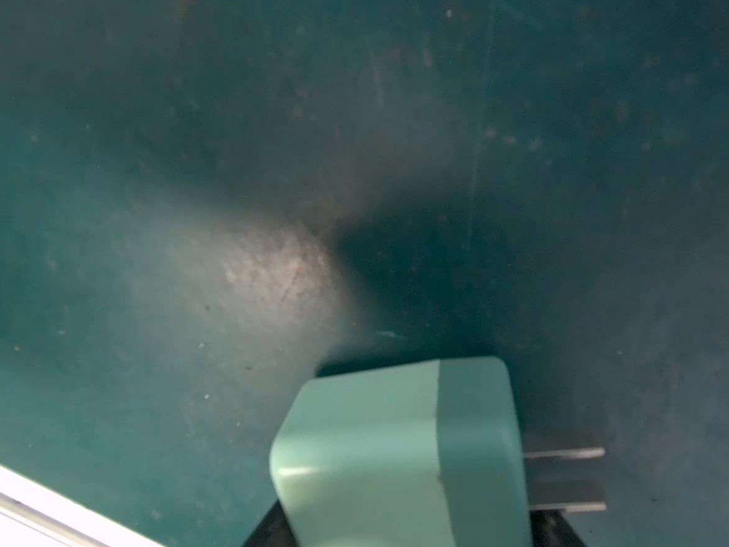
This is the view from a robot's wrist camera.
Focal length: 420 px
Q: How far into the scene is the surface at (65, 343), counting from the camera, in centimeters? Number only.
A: 11.0
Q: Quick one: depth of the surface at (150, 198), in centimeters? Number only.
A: 9.3
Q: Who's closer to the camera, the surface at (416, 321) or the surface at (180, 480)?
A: surface at (416, 321)
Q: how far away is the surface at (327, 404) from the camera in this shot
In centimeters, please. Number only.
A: 8.5
